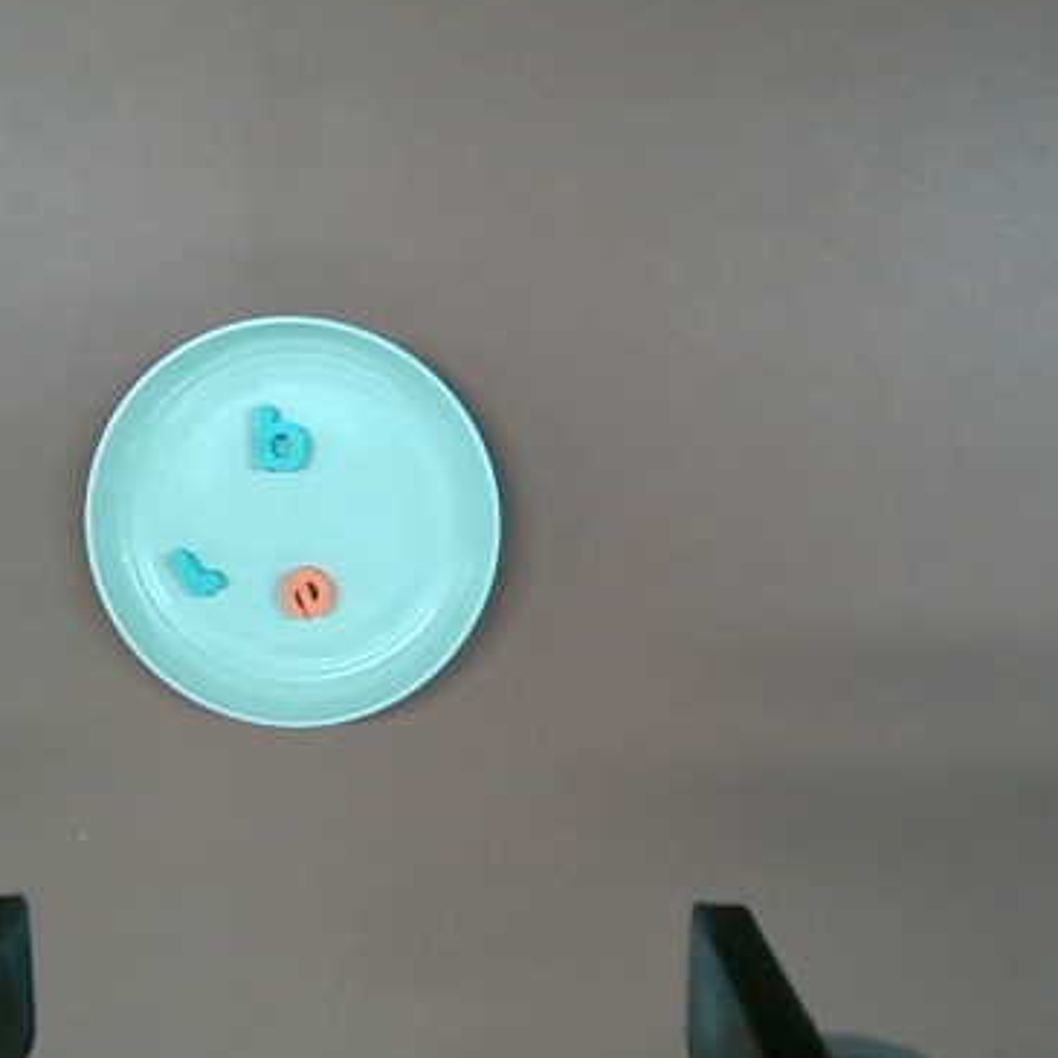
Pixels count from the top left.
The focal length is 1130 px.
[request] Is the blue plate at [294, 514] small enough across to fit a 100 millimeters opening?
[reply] no
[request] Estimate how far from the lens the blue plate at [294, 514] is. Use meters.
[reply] 0.554
